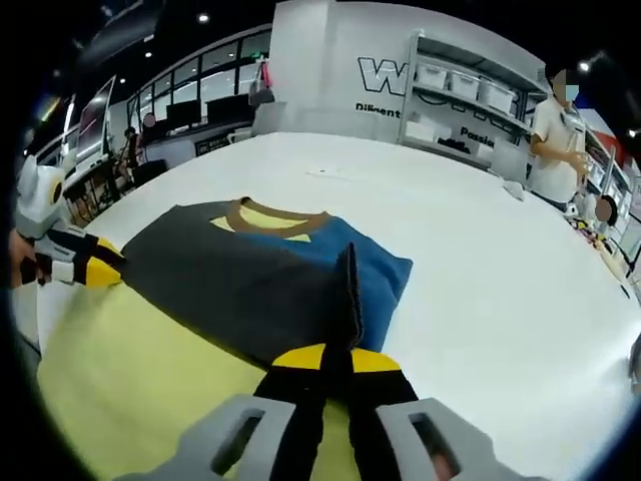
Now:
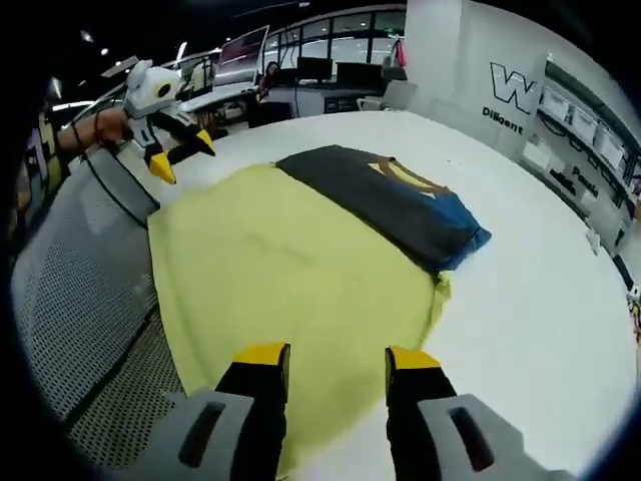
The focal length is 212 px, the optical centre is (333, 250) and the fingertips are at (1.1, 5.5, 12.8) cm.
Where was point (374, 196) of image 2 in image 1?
[220, 280]
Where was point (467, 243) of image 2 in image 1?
[381, 300]
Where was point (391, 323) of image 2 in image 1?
out of view
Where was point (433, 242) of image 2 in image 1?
[322, 324]
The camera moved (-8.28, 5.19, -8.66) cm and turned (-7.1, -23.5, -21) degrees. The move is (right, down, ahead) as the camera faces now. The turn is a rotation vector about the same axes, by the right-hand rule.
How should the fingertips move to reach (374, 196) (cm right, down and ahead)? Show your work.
Same point in image 1: (220, 280)
Lens distortion: too large to triangulate
Depth by eye ≈ 27.8 cm
Right of the camera ≈ 5.6 cm
Down from the camera ≈ -7.3 cm
From the fingertips = (right, down, depth) − fingertips = (5.6, -7.3, 27.8) − (1.1, 5.5, 12.8) = (4.5, -12.8, 15.0) cm
Would the fingertips close on that exact spot? no
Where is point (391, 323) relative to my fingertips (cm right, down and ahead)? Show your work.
Same point in image 1: out of view, so can't triangulate
Depth by eye ≈ 16.3 cm
Right of the camera ≈ 4.8 cm
Down from the camera ≈ 6.0 cm
From the fingertips = (right, down, depth) − fingertips = (4.8, 6.0, 16.3) − (1.1, 5.5, 12.8) = (3.7, 0.5, 3.5) cm
Would the fingertips close on that exact spot? no
